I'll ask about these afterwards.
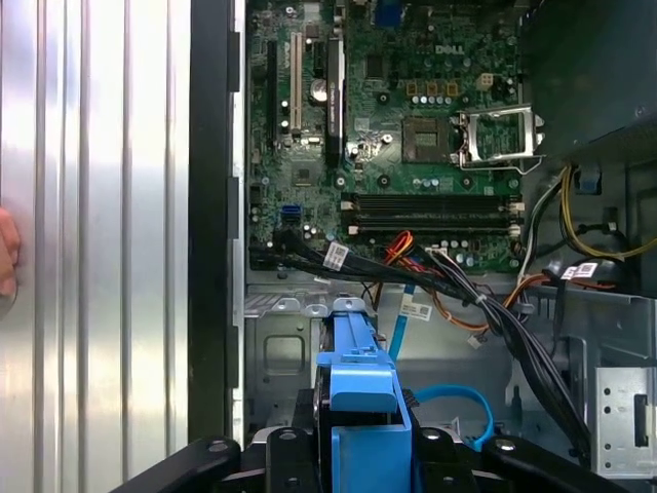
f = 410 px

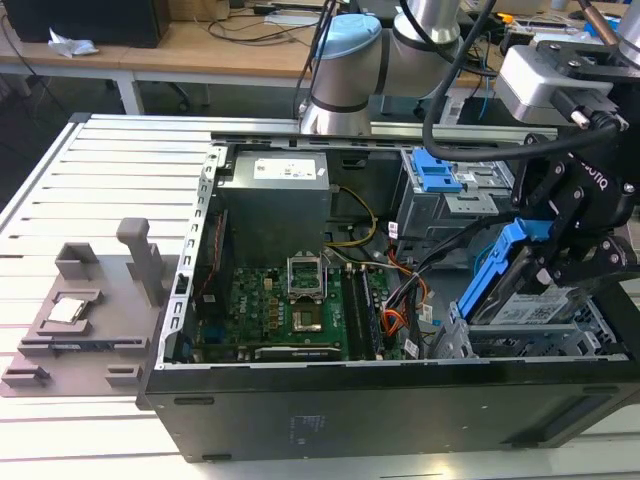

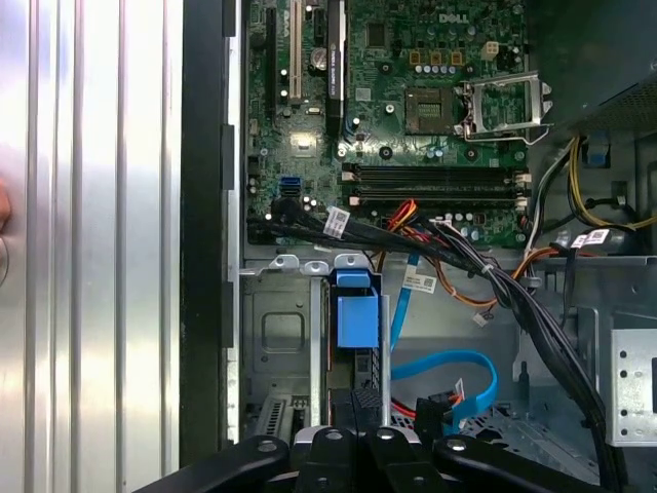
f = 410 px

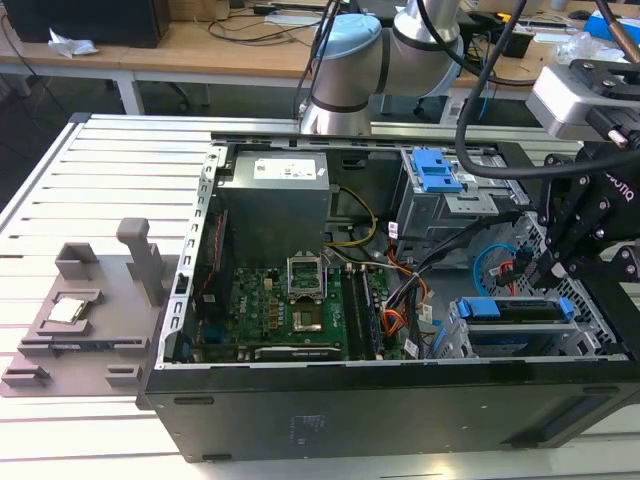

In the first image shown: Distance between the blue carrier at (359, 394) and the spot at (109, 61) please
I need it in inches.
Around 15.8 inches
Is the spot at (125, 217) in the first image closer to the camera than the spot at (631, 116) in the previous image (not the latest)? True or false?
False
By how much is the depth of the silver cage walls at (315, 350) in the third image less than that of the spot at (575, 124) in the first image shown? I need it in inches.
3.5 inches
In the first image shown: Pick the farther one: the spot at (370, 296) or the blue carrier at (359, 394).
The spot at (370, 296)
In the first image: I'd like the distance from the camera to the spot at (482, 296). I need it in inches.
Around 11.7 inches
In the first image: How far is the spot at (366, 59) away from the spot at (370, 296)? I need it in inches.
Around 8.5 inches
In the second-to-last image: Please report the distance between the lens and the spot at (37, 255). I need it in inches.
Around 14.3 inches
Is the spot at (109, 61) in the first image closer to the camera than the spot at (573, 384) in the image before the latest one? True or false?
False
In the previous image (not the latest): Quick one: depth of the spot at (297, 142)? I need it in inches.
Around 13.9 inches
